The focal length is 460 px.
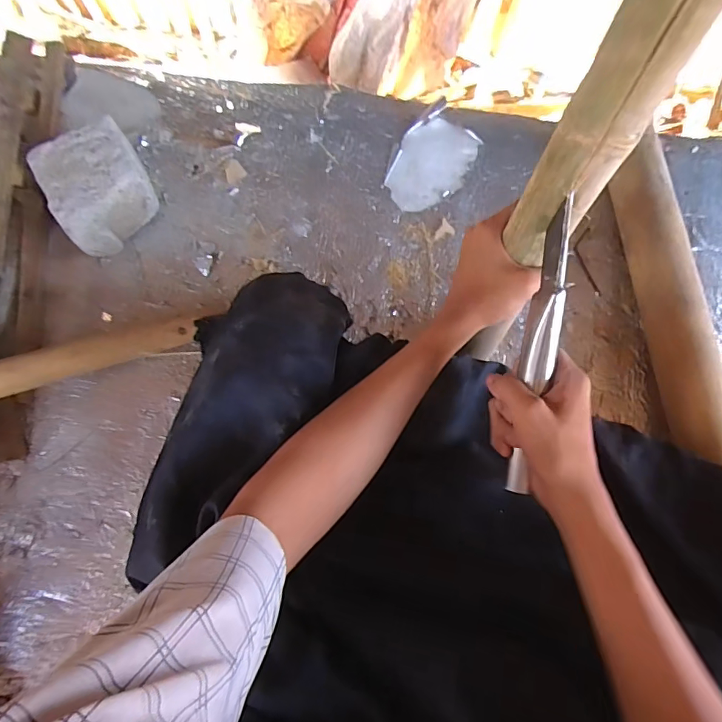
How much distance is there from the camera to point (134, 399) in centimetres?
56.8

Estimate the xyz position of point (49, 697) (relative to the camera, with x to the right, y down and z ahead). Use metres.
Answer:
(-0.121, 0.130, 0.180)

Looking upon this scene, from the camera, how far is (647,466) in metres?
0.446

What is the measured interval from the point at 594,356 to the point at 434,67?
0.901 metres

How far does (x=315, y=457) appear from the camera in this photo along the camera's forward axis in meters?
0.394

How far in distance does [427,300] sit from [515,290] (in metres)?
0.182

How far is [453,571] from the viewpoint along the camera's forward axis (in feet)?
1.392

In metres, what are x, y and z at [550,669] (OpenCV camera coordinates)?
(0.156, 0.254, 0.382)

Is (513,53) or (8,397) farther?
(513,53)

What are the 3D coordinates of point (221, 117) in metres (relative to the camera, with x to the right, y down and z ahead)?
(-0.204, -0.357, 0.679)

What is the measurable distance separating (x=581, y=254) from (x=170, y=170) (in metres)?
0.583

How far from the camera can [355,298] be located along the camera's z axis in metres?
0.620

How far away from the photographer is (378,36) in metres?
1.050

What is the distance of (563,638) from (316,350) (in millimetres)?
329

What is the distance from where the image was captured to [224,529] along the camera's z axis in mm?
339

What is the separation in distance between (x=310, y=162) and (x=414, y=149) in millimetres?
151

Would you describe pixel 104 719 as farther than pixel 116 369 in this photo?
No

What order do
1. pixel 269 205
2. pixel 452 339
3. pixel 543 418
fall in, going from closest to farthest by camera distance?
pixel 543 418, pixel 452 339, pixel 269 205

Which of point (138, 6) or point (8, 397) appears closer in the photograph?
point (8, 397)

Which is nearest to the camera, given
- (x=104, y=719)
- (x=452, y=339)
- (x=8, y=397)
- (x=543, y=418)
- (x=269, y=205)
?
(x=104, y=719)

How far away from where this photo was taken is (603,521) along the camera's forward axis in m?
0.342

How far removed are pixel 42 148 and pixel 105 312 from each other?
20.6cm

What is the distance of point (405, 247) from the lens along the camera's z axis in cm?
63.6
